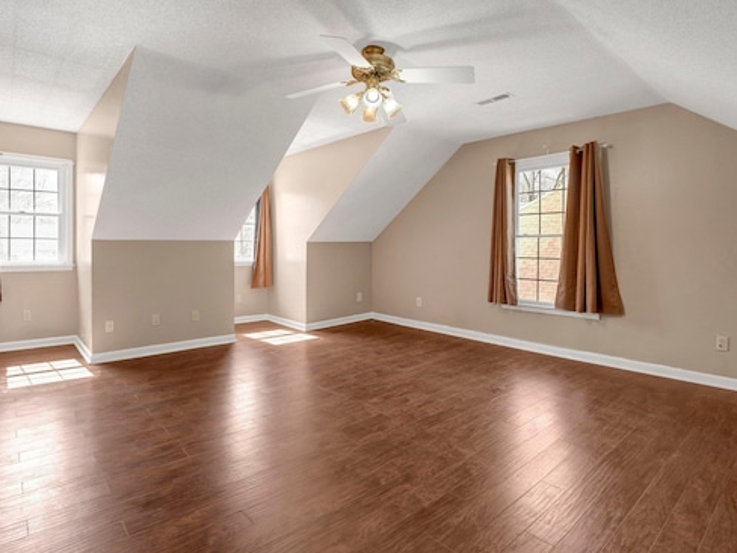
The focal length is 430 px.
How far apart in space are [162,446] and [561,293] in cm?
401

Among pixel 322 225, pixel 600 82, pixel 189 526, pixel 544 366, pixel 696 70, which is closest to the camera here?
pixel 189 526

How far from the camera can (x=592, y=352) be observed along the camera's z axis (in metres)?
4.54

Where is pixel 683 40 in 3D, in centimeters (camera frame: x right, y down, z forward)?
(155, -116, 208)

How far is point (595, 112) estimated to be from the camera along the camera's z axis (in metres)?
4.28

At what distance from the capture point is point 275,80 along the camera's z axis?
346 cm

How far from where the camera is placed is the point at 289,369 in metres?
4.31

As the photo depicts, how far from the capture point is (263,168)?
4.58m

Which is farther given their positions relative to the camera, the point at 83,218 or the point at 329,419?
the point at 83,218

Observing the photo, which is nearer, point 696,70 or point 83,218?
point 696,70

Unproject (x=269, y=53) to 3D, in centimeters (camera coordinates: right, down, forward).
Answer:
(-69, -157, 298)

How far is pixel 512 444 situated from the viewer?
8.95 ft

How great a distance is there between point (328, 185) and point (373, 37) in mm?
3038

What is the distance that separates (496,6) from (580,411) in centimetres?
283

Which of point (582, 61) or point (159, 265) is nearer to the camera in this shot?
point (582, 61)

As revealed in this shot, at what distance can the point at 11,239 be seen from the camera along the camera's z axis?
4.93 m

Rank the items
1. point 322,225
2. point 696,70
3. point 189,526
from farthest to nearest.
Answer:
point 322,225
point 696,70
point 189,526

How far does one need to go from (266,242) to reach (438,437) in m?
4.64

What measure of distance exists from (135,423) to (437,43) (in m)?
3.33

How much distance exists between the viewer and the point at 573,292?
4558 mm

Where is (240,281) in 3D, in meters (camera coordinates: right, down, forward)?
(-2.00, 0.08, 6.71)

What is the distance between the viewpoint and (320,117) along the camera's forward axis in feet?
14.9

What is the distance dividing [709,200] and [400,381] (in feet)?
10.5
